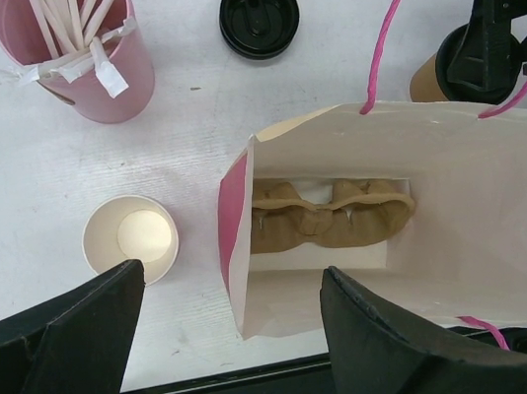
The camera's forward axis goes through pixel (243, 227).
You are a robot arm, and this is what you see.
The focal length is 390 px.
quick one: x, y, z of the black lid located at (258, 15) from the camera in millimetres? axes x right, y down, z forward.

17, -245, 444

